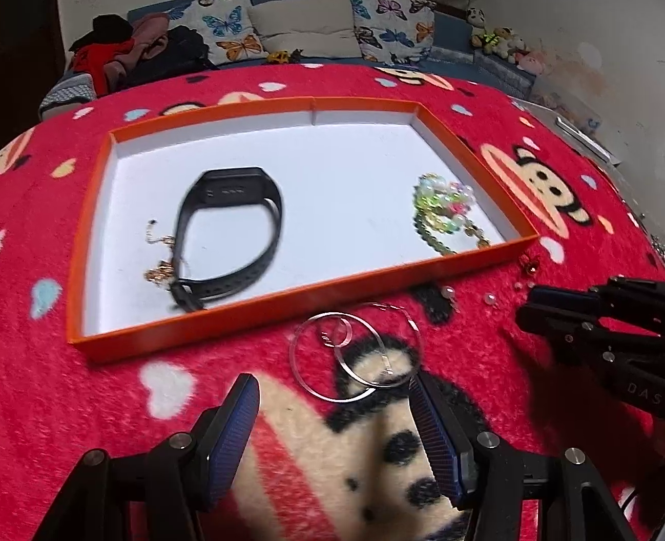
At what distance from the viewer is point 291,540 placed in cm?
10.0

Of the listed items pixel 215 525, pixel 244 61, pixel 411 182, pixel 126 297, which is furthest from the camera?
pixel 244 61

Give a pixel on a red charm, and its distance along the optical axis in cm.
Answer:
(530,263), 21.4 cm

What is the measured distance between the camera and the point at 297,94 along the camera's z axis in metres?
0.326

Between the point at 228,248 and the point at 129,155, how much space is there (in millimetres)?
150

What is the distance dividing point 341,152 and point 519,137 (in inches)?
12.20

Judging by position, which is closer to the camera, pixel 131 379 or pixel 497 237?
pixel 131 379

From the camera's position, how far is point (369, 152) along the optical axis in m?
0.265

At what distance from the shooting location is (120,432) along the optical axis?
11.4 cm

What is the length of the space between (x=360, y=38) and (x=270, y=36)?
51.0 centimetres

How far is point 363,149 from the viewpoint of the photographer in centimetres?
26.6

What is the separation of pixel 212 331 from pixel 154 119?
195mm

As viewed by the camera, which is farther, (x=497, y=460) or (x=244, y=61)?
(x=244, y=61)

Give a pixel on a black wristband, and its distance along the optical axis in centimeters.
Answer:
(230,236), 18.9 centimeters

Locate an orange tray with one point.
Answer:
[210,321]

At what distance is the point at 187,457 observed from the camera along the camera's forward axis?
2.59 inches

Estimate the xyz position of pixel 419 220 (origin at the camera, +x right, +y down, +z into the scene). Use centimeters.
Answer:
(6.3, -3.7, 22.1)

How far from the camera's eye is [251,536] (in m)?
0.098

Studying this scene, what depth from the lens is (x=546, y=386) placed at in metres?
0.161

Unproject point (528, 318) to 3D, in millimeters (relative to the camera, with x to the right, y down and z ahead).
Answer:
(119, 27, 163)

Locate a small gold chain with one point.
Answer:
(161,267)
